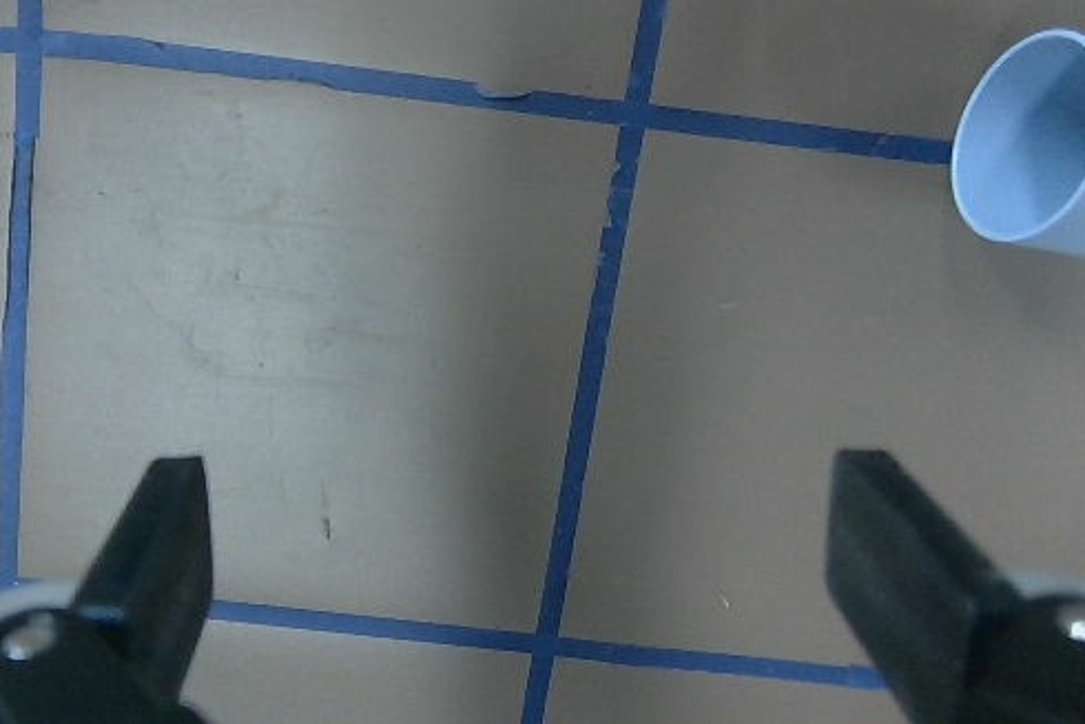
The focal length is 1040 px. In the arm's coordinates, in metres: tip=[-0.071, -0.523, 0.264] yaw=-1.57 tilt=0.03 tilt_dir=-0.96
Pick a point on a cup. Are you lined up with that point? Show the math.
Cup: at (1041, 153)
Spot straight below the gripper: (470, 200)
Offset right in the picture ≈ 0.225 m
Offset up in the picture ≈ 0.017 m
Picture right, in the arm's axes = (cos(yaw), sin(yaw)) = (cos(-1.57), sin(-1.57)) = (0.001, -1.000)
Picture up, in the arm's axes = (-sin(yaw), cos(yaw)) = (1.000, 0.001)
Move = offset right × picture right + offset up × picture up = 0.225 × (0.001, -1.000) + 0.017 × (1.000, 0.001) = (0.017, -0.225) m
Target = tip + move = (-0.071, -0.523) + (0.017, -0.225) = (-0.054, -0.748) m
Distance to move = √(0.017² + (-0.225)²) = 0.226 m
Lined up (within 0.02 m)? 0.226 ≥ 0.02, so no
